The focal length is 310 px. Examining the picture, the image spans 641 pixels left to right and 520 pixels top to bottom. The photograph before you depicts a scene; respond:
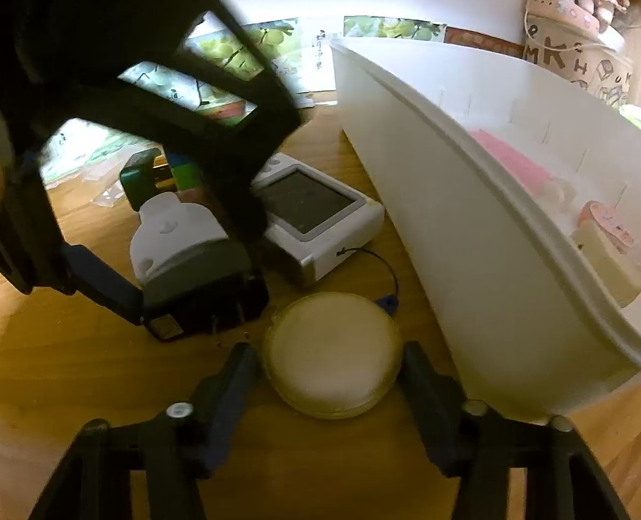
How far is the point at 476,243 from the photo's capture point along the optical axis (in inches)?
3.33

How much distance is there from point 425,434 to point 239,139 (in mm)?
106

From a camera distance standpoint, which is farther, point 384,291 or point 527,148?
point 527,148

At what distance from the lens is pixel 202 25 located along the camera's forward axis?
0.963ft

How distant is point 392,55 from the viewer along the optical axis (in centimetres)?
24.2

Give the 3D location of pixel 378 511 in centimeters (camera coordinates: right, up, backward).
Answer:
(2.0, -9.0, -8.2)

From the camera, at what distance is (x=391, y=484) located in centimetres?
8.9

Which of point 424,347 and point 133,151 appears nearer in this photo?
point 424,347

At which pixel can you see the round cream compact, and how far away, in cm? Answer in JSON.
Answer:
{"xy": [331, 355], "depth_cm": 11.0}

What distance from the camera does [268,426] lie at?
4.22 inches

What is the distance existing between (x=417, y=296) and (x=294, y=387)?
0.250 feet

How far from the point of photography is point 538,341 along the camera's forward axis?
61mm

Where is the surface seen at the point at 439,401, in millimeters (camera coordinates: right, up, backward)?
(35, -41, -78)

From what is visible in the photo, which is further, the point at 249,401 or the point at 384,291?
the point at 384,291

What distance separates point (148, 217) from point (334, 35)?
0.349 m

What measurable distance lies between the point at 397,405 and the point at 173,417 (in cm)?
8.3

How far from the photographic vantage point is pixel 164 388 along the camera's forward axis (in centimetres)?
11.8

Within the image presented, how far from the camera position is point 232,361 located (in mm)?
101

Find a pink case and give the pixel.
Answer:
[513, 166]
